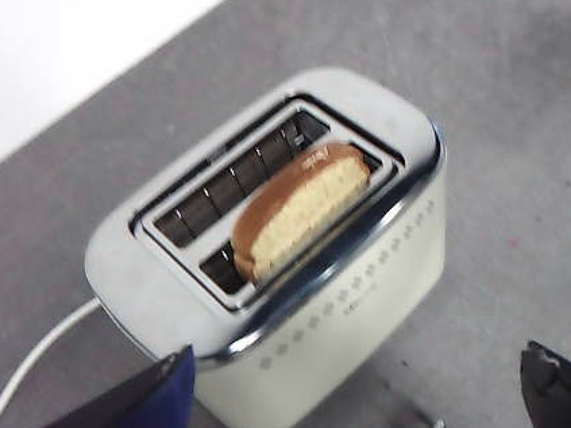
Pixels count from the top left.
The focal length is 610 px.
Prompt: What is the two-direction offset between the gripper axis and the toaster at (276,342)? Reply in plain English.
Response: Shift 5.2 centimeters left and 12.2 centimeters down.

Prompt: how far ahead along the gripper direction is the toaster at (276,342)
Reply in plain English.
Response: About 22.3 centimeters along the axis.

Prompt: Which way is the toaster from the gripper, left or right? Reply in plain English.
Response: Easy: left.

